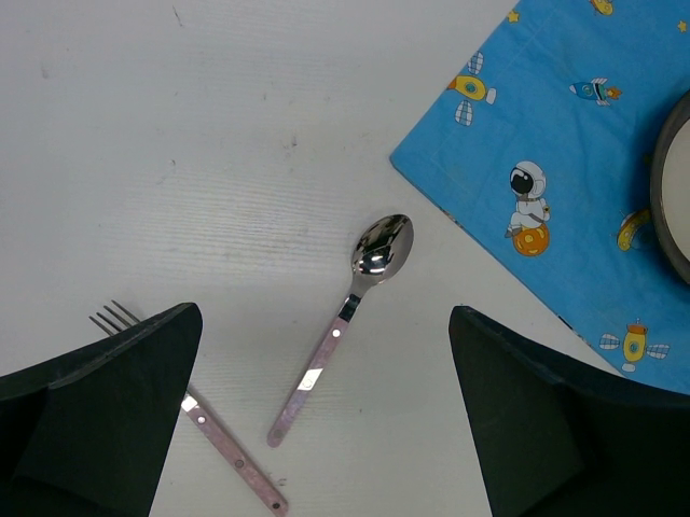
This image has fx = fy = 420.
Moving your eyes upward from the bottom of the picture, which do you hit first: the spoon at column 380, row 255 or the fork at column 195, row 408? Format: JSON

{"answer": "the fork"}

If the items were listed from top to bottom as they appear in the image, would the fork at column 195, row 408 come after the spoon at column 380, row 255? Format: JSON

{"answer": "yes"}

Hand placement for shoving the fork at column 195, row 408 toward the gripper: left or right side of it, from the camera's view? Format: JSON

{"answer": "left"}

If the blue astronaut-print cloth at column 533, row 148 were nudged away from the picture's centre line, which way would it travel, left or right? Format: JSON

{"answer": "right"}

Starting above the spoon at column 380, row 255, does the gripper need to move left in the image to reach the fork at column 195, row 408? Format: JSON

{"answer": "yes"}

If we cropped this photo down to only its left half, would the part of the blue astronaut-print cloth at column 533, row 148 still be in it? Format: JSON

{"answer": "no"}

